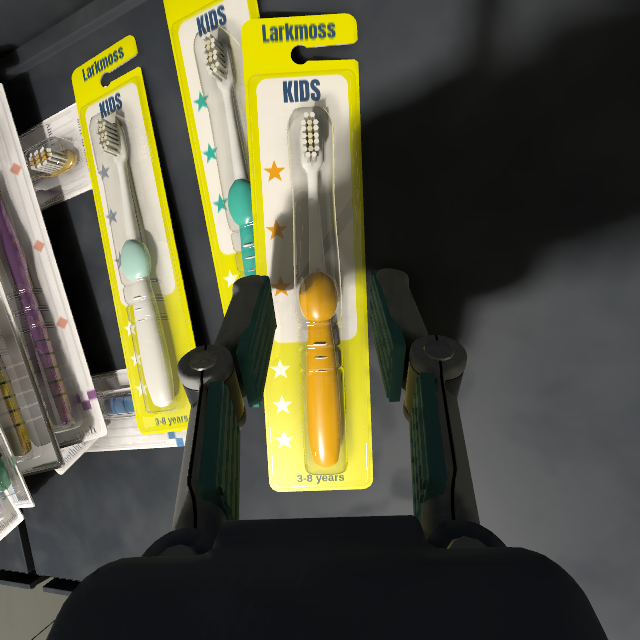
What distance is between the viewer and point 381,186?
6.51 inches

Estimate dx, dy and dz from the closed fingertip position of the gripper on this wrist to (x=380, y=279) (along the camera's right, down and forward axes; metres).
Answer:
(0.021, -0.015, -0.004)

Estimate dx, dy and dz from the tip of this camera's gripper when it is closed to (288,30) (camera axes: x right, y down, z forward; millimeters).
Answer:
(-14, -125, 26)

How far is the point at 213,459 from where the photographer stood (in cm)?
7.9

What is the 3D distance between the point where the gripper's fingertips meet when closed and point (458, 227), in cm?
7.2

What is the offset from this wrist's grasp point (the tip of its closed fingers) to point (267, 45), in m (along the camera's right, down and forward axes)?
(-0.023, -0.119, 0.027)

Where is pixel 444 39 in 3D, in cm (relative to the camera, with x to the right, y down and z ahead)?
(5.0, -11.3, 15.1)

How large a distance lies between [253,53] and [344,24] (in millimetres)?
41

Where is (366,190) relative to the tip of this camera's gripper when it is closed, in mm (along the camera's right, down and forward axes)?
(20, -58, 31)

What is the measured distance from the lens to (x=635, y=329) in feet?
0.457

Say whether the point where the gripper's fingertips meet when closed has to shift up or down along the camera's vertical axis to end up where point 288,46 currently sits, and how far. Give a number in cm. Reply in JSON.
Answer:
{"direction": "up", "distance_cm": 11.9}

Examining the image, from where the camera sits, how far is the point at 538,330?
0.150 metres

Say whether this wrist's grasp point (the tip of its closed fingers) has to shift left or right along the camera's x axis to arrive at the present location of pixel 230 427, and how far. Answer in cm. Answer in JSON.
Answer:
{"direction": "left", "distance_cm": 2.3}

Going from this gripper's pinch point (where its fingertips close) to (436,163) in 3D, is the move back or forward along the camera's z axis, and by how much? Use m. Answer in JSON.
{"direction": "forward", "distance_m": 0.020}

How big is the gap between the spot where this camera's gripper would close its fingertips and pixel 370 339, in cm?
4.5

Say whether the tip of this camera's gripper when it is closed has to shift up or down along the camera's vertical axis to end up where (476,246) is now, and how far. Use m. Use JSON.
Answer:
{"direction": "up", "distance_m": 0.031}

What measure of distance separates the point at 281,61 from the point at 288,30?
0.013 metres

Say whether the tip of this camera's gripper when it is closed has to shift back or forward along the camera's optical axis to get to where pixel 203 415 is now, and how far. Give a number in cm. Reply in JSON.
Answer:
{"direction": "back", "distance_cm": 4.7}

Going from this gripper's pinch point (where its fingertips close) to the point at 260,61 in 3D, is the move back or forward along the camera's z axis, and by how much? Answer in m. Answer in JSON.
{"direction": "forward", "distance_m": 0.027}
